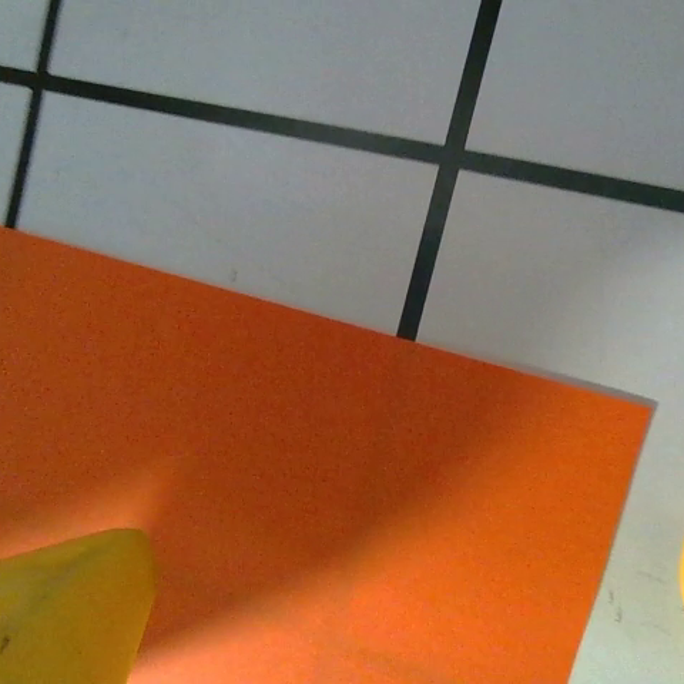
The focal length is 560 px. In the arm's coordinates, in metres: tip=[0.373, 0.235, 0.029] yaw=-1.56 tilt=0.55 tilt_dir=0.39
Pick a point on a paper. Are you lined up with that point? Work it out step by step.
Paper: pixel (302, 486)
Spot straight below the gripper: (431, 528)
Error right in the image ≈ -0.027 m
Error up in the image ≈ 0.007 m
Image right, in the arm's axes = (cos(yaw), sin(yaw)) = (cos(-1.56), sin(-1.56)) = (0.011, -1.000)
Image up, in the arm's axes = (-sin(yaw), cos(yaw)) = (1.000, 0.011)
Move = error right × image right + error up × image up = -0.027 × (0.011, -1.000) + 0.007 × (1.000, 0.011) = (0.007, 0.027) m
Goal = tip + move = (0.373, 0.235) + (0.007, 0.027) = (0.380, 0.262) m
Distance to move = √(0.007² + 0.027²) = 0.028 m
Lined up (within 0.02 m)? 0.028 ≥ 0.02, so no
